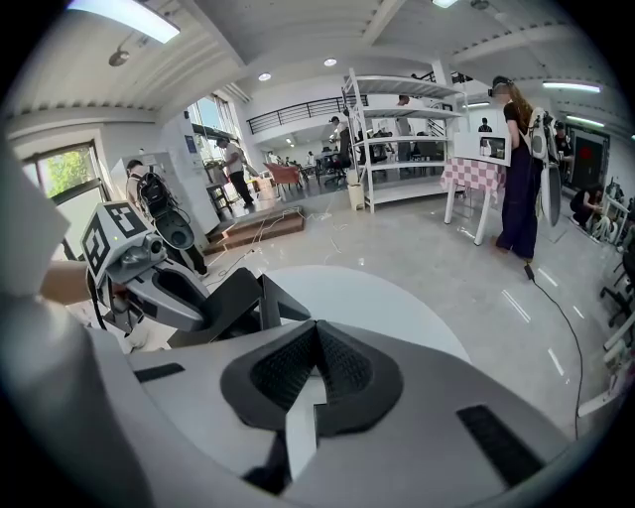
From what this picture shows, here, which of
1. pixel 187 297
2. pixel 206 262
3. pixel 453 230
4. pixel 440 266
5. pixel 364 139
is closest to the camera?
pixel 187 297

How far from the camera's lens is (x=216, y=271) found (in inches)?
66.67

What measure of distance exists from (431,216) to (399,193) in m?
0.612

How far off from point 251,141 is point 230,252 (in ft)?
13.952

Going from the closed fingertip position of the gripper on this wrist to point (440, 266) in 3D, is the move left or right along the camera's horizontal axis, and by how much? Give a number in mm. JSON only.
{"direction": "right", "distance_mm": 980}

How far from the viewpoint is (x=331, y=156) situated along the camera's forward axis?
300.5cm

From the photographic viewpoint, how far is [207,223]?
91.51 inches

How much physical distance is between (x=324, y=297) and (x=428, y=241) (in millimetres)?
1503

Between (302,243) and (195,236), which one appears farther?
(195,236)

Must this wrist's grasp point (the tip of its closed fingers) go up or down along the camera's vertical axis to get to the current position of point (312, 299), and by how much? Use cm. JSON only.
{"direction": "down", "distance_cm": 2.8}

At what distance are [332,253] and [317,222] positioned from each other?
86.1cm

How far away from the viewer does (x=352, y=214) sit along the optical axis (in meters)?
2.168

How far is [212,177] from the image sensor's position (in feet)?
10.112

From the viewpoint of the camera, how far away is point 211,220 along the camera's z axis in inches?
95.55

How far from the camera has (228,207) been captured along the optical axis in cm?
326.7

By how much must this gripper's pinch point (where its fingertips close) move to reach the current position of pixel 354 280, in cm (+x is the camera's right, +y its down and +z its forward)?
(7.2, -0.3, 15.3)

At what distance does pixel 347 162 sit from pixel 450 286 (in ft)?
9.900

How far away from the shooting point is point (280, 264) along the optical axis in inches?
59.69

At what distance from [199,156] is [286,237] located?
3250mm

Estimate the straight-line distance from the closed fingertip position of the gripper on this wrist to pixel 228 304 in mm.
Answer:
99

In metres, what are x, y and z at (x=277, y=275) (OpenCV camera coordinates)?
(-0.091, 0.051, 0.322)

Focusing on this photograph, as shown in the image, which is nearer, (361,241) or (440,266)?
(440,266)

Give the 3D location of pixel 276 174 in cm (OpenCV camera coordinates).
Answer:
(-94.5, -176.6, 308.6)

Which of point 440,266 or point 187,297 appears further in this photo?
point 440,266

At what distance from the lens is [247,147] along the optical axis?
407.6 cm

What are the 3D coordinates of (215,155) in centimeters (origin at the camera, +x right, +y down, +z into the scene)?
(-303.8, -288.5, 346.8)

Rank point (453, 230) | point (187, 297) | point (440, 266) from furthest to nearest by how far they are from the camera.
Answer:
point (453, 230)
point (440, 266)
point (187, 297)
